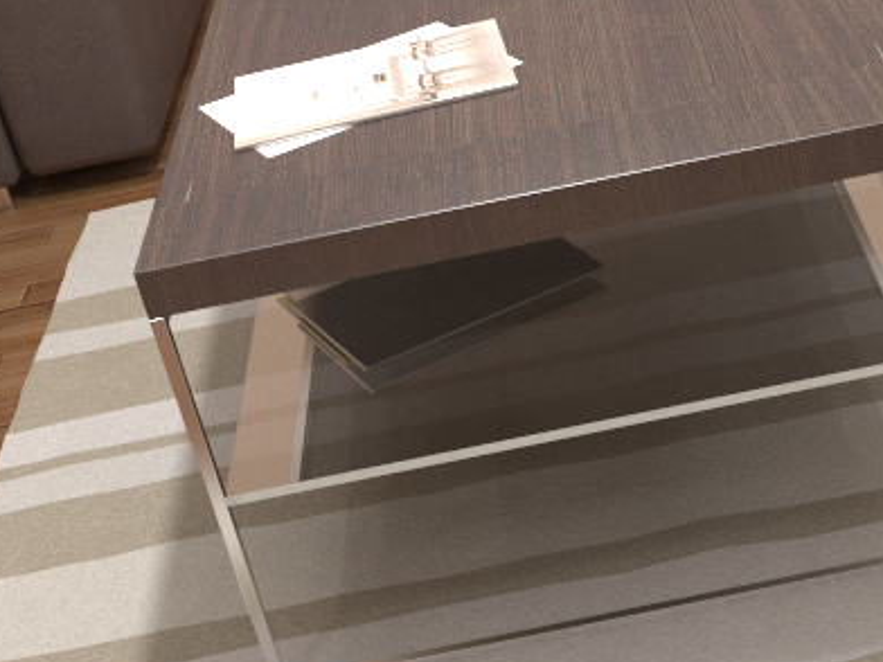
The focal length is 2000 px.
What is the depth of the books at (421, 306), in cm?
252.5
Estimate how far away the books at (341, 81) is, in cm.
241.4
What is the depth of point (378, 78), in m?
2.40
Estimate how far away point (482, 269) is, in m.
2.58
